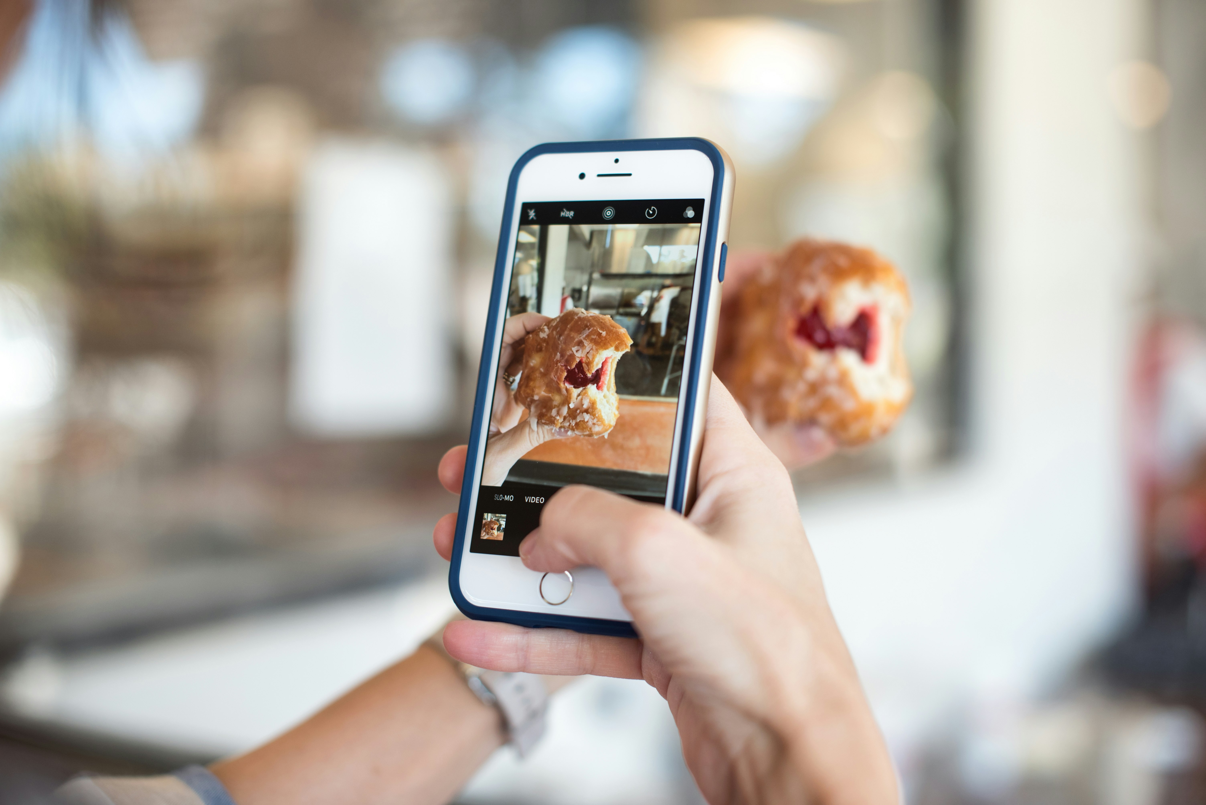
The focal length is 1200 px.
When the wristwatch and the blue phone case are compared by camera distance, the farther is the wristwatch.
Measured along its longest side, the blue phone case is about 14 cm.
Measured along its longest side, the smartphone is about 14 cm.
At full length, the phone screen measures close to 11 cm.
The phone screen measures 5 cm across.
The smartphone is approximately 7 cm in width.
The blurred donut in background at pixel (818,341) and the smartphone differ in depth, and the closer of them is the smartphone.
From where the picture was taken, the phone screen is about 34 cm away.
